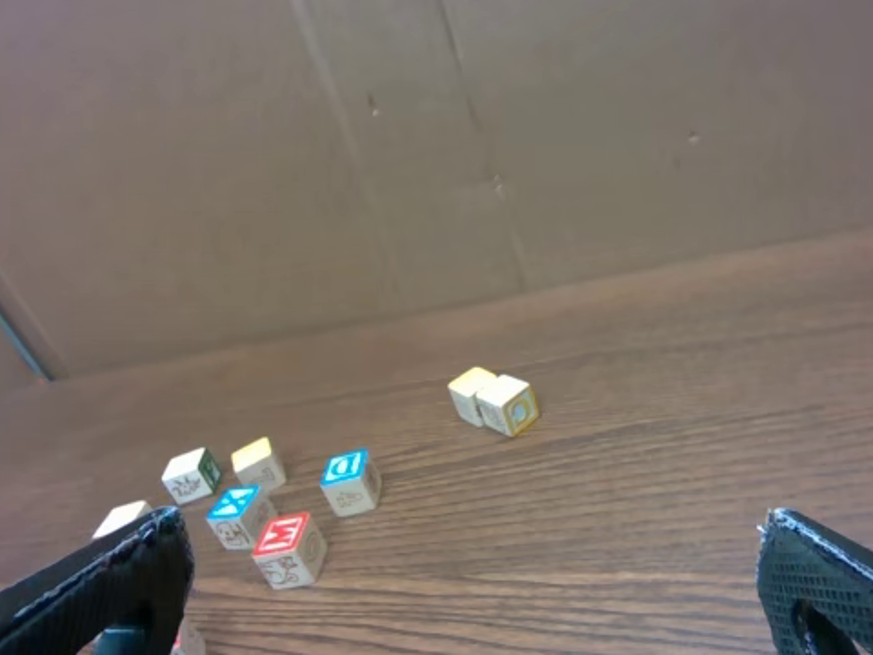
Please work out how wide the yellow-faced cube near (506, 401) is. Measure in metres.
0.044 m wide.
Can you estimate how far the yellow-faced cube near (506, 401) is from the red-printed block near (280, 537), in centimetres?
Looks like 16.9 cm.
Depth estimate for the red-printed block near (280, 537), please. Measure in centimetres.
It's about 35.8 cm away.
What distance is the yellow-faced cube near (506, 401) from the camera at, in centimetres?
Roughly 41.4 cm from the viewpoint.
